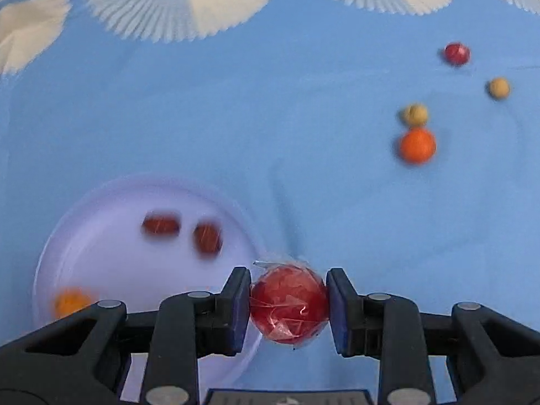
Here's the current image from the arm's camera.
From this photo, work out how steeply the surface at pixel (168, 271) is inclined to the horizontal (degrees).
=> 2
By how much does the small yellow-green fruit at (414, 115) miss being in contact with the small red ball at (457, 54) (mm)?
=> 110
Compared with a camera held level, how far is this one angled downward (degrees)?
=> 64
